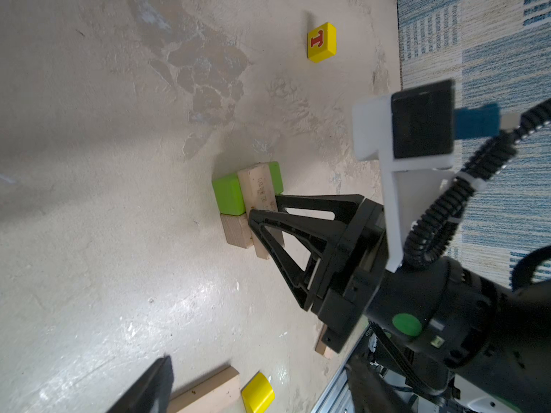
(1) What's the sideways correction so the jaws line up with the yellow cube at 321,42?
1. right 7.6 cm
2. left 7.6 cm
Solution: 1
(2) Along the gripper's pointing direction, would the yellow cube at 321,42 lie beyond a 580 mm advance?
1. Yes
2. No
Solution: 2
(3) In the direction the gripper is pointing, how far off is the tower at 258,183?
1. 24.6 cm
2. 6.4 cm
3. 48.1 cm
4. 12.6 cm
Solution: 4
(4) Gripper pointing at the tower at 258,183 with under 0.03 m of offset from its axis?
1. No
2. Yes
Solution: 2
